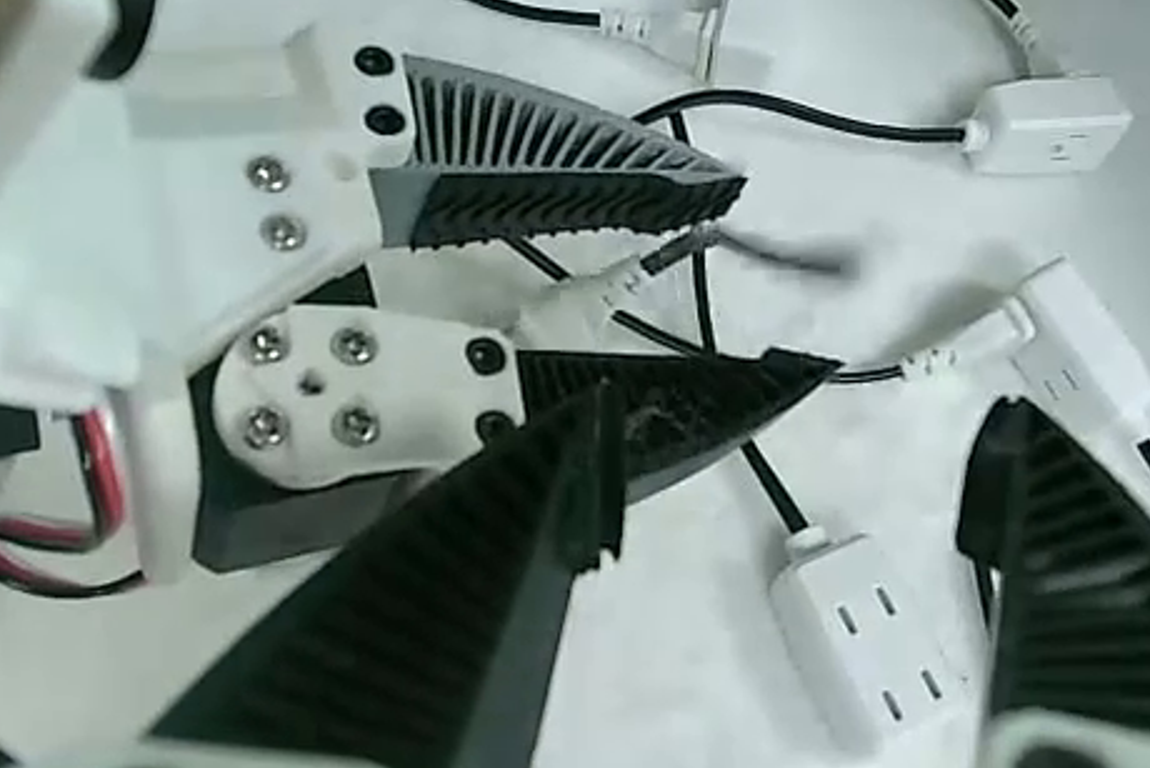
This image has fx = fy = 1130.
the white outlet located at x=868, y=631 distance from lens (mm) ... 290
width (the white outlet located at x=868, y=631) (mm) ... 34
